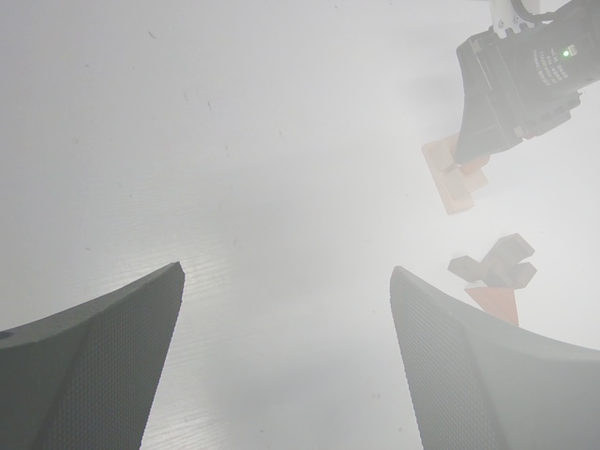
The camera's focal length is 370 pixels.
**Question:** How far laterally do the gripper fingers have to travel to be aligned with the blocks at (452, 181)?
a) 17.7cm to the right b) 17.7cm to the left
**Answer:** a

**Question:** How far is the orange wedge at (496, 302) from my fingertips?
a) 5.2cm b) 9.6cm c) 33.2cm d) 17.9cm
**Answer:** c

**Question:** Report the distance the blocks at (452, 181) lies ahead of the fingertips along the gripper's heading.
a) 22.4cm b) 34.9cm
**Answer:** a

